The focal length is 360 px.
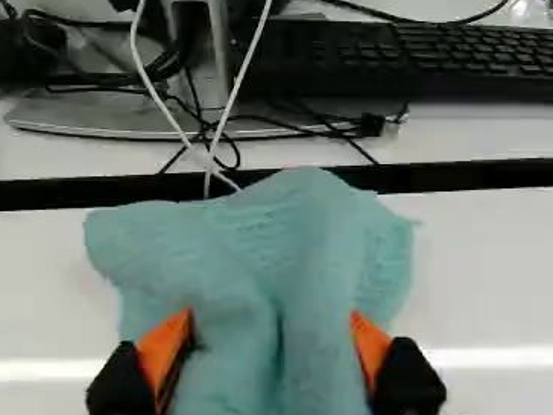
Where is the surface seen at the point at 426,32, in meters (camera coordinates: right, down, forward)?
(0.144, -0.166, 0.380)

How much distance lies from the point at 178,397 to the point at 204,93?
25.0cm

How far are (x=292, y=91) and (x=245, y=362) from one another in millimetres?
247

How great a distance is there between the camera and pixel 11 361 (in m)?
0.183

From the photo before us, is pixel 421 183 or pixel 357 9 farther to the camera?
pixel 357 9

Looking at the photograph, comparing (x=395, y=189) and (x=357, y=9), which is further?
(x=357, y=9)

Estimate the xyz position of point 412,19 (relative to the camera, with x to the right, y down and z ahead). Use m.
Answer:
(0.159, -0.218, 0.466)

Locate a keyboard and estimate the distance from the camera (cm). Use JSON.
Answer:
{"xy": [480, 61], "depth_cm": 33.6}

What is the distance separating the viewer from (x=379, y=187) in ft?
0.966

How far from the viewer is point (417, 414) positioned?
99 millimetres

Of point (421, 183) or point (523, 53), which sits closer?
point (421, 183)

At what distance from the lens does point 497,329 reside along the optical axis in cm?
20.4

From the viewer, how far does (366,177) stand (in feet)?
0.956

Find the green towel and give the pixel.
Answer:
(275, 239)

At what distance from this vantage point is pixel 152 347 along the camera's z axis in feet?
0.403

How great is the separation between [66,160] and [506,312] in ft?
1.070

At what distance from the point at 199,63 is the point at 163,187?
9.9 cm

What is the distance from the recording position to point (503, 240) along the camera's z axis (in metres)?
0.248

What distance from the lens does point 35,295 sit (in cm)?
21.1
